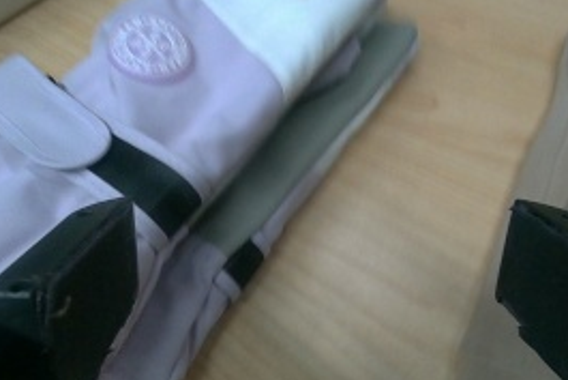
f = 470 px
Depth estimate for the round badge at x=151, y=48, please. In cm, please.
about 16.5cm
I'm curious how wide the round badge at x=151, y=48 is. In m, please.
about 0.029m
